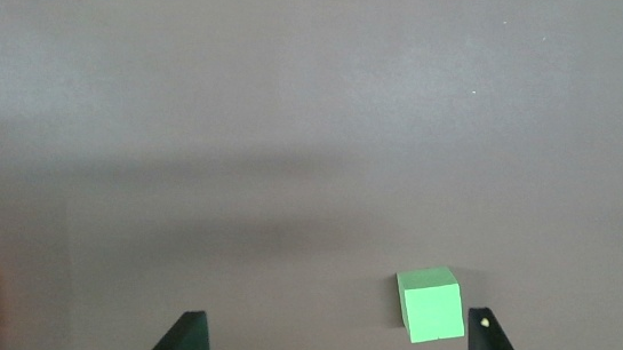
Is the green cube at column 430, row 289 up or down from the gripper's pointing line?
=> Down
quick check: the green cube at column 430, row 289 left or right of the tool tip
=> Right
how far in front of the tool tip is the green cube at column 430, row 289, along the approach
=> 29.6 centimetres
